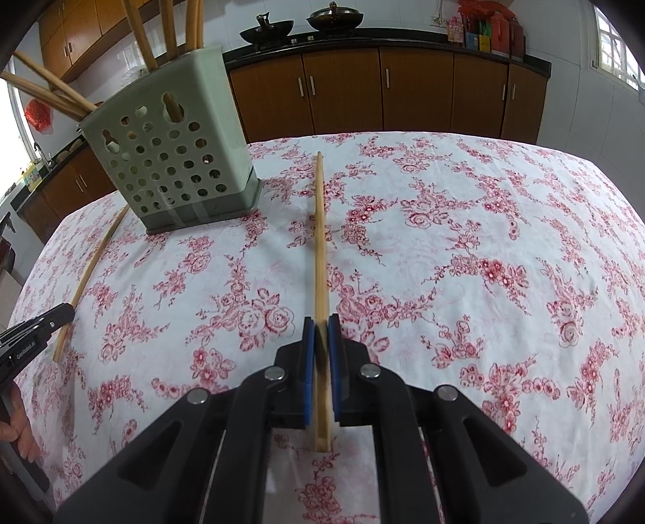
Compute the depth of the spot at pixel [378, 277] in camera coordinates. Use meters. It's roughly 0.147 m from the lens.
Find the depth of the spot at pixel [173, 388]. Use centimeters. Maybe 11.2 cm.
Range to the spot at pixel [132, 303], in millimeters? About 157 mm from the camera.
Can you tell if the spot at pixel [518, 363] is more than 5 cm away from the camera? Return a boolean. True
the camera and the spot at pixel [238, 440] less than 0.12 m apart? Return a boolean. True
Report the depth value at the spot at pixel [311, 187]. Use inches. 8.6 in or so.
